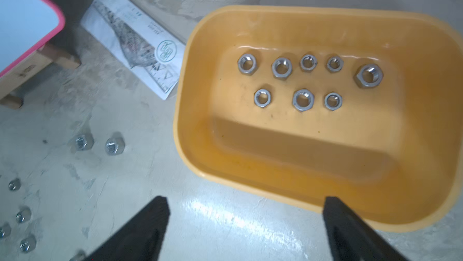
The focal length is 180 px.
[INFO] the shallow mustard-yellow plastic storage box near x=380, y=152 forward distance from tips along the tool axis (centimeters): 9.3
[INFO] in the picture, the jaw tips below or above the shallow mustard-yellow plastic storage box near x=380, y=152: below
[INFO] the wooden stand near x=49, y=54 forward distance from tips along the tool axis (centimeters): 20.3
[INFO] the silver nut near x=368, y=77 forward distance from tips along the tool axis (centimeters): 13.2
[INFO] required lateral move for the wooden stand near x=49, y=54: left
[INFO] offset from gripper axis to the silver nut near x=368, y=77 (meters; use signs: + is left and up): [-0.139, 0.029]
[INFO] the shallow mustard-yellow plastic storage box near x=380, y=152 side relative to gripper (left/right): right
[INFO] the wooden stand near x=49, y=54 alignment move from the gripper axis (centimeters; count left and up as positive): [29.8, 3.9]
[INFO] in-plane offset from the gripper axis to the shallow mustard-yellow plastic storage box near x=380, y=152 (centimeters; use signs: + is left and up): [-15.0, -4.1]
